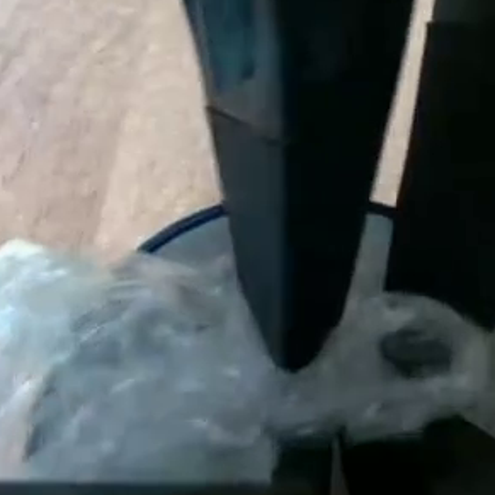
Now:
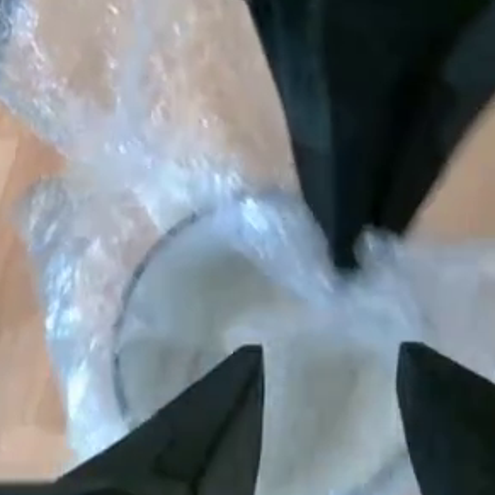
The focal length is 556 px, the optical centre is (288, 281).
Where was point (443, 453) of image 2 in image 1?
on the gripper
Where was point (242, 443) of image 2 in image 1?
on the gripper
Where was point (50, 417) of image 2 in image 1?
out of view
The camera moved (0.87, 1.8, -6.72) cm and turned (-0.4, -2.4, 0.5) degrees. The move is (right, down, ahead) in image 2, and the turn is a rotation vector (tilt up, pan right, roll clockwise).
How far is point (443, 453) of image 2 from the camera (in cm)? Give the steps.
In image 1: it moves with the camera, so can't triangulate
Depth ≈ 8.5 cm
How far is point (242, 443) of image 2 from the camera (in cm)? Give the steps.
In image 1: it moves with the camera, so can't triangulate
Depth ≈ 7.7 cm
